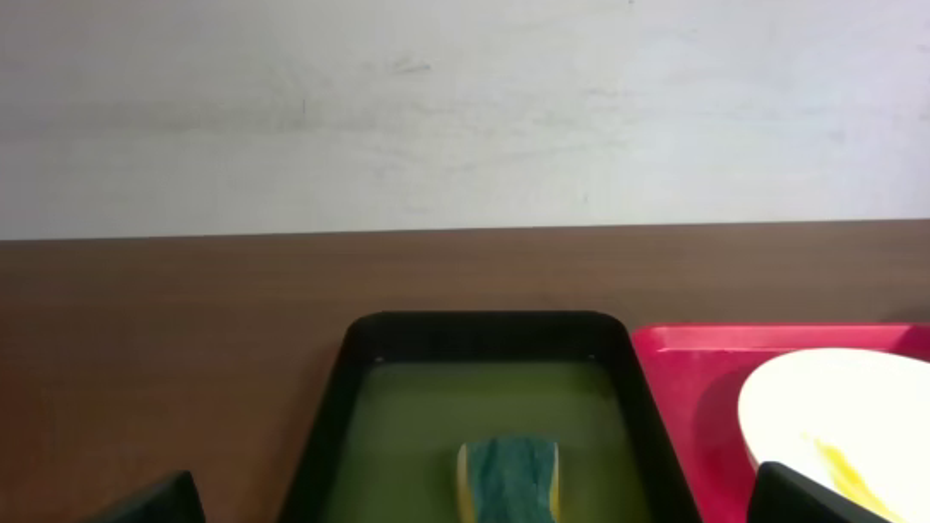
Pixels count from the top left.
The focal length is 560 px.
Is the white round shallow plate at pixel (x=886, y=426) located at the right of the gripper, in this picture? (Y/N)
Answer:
Y
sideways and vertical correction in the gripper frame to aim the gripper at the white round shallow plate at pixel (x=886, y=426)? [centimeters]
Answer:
25.1 cm right, then 14.7 cm down
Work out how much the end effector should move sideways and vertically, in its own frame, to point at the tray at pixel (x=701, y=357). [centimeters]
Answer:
16.1 cm right, then 14.4 cm down
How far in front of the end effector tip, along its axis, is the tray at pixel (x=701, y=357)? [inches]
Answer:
10.8 in
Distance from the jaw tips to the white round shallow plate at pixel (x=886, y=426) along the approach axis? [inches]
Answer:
7.9 in
